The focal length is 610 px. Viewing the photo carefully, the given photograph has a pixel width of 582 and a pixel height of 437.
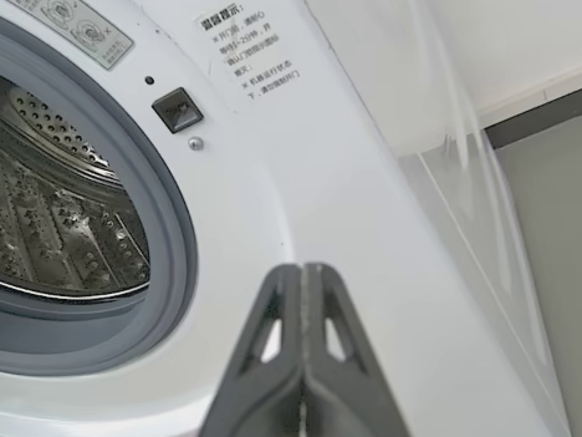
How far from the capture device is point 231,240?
410 millimetres

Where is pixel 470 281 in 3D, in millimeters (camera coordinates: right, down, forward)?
(117, 41, 398)

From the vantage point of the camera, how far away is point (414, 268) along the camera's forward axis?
379mm

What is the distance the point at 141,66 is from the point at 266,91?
0.247 ft

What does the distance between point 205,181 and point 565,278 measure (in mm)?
529

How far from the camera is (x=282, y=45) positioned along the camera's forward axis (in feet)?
0.984

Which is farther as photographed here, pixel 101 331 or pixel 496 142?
pixel 496 142

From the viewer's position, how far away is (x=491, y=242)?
0.546m

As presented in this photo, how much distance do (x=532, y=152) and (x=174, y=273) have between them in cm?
69.5

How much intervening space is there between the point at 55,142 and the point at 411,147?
2.086 ft

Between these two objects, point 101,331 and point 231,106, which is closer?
point 231,106

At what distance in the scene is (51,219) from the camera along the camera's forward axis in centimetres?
80.8

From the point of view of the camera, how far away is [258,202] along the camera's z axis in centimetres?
38.4

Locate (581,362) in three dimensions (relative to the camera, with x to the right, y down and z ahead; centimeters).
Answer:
(30.7, 15.3, 64.1)

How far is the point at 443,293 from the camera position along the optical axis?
0.391m

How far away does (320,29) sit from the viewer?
0.295 m

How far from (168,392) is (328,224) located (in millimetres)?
259

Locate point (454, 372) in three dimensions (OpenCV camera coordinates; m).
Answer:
(0.118, 0.111, 0.438)

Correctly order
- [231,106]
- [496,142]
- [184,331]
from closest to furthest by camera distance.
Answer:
[231,106]
[184,331]
[496,142]

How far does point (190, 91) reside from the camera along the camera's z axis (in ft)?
1.123

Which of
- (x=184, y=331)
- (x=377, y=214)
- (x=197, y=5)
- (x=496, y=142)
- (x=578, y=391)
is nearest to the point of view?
(x=197, y=5)

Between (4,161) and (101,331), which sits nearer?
(101,331)

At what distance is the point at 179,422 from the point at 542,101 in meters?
0.718
